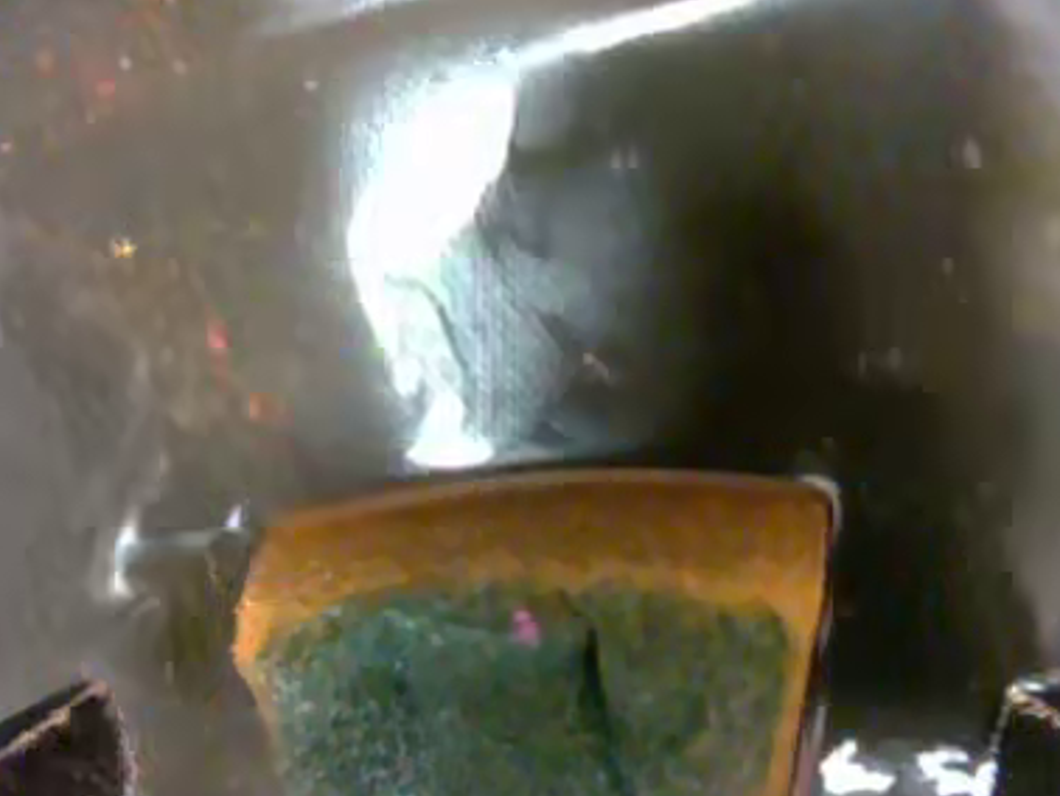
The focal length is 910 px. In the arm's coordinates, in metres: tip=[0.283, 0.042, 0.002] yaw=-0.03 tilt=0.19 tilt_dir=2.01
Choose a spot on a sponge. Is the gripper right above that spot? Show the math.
Sponge: pixel (539, 634)
Spot straight below the gripper: (553, 734)
Offset right in the image ≈ -0.001 m
Offset up in the image ≈ 0.017 m
Image right, in the arm's axes = (cos(yaw), sin(yaw)) = (cos(-0.03), sin(-0.03)) = (1.000, -0.030)
Image up, in the arm's axes = (-sin(yaw), cos(yaw)) = (0.030, 1.000)
Move = offset right * image right + offset up * image up = -0.001 * (1.000, -0.030) + 0.017 * (0.030, 1.000) = (0.000, 0.017) m
Goal = tip + move = (0.283, 0.042) + (0.000, 0.017) = (0.283, 0.059) m
Length of the move = sqrt(0.000^2 + 0.017^2) = 0.017 m
Lined up (within 0.02 m)? 0.017 < 0.02, so yes
